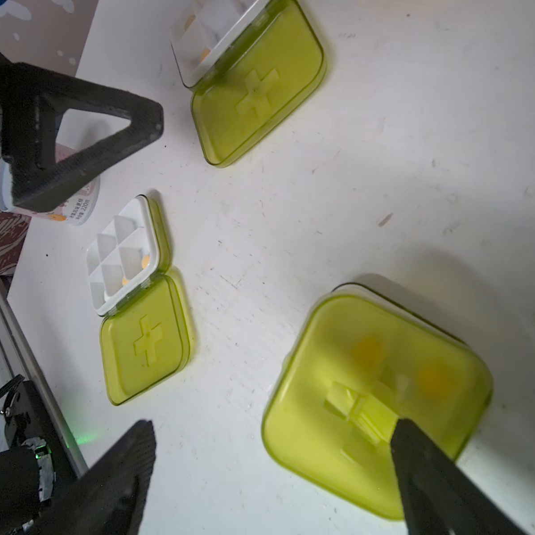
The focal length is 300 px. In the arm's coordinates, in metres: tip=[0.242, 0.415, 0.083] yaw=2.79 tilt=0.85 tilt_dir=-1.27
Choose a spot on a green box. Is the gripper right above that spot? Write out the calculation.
Green box: pixel (375, 399)
Where the gripper would land: (352, 394)
Offset right in the picture ≈ 0.018 m
Offset up in the picture ≈ 0.004 m
Picture right, in the arm's axes = (cos(yaw), sin(yaw)) = (cos(2.79), sin(2.79)) = (-0.939, 0.344)
Picture up, in the arm's axes = (-sin(yaw), cos(yaw)) = (-0.344, -0.939)
Move = offset right × picture right + offset up × picture up = 0.018 × (-0.939, 0.344) + 0.004 × (-0.344, -0.939) = (-0.018, 0.002) m
New position = tip + move = (0.242, 0.415) + (-0.018, 0.002) = (0.224, 0.417) m
Distance to move = √((-0.018)² + 0.002²) = 0.018 m
Lined up (within 0.02 m)? 0.018 < 0.02, so yes
